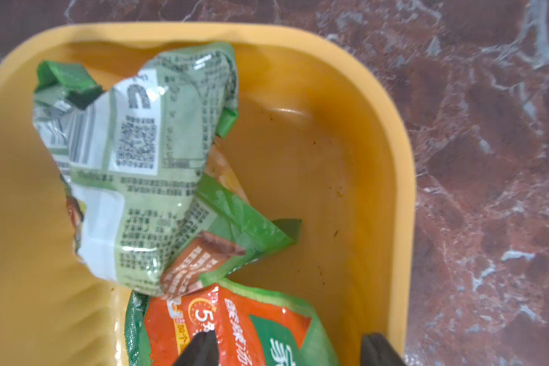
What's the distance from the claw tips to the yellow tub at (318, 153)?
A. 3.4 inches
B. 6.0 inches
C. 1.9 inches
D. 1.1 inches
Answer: A. 3.4 inches
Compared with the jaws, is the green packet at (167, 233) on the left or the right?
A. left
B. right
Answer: A. left
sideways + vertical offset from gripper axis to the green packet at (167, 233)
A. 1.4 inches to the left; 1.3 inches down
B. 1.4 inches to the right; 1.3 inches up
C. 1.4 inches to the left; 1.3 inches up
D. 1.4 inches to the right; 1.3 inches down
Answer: C. 1.4 inches to the left; 1.3 inches up
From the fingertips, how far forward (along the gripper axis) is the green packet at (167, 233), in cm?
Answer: 1.0 centimetres.
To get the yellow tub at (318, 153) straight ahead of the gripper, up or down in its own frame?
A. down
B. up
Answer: B. up
